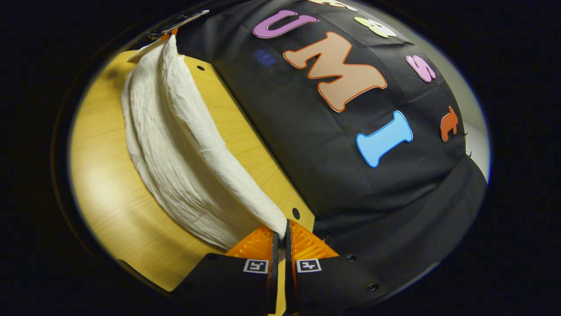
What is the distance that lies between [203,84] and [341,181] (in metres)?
0.735

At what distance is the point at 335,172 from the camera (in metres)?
0.530

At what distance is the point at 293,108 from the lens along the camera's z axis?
515 millimetres

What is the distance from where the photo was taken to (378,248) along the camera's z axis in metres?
0.444

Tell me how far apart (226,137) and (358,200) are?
62.6 centimetres

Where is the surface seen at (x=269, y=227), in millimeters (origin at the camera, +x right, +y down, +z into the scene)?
(-10, 64, 108)

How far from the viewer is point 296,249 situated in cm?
7.8

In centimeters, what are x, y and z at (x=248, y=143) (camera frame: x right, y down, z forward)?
(-12.0, -7.4, 50.7)

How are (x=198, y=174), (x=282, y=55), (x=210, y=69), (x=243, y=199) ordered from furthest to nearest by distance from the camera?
(x=210, y=69) > (x=282, y=55) > (x=198, y=174) > (x=243, y=199)

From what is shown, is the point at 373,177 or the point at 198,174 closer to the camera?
the point at 198,174

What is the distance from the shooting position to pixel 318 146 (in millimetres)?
521

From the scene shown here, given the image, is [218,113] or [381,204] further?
[381,204]

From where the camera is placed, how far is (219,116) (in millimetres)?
434

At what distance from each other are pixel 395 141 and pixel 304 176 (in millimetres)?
439

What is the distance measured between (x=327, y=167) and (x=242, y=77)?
60.6 cm

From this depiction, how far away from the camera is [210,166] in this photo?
0.102m

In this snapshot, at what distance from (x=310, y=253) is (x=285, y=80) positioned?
600 mm

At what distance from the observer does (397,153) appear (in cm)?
45.1

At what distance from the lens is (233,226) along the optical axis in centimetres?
14.6

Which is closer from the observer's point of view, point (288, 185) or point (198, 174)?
point (198, 174)

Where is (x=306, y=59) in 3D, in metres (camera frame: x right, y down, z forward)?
(0.099, -0.451, 0.399)

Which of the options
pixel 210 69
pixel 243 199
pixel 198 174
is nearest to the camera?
pixel 243 199

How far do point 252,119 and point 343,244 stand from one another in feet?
2.905
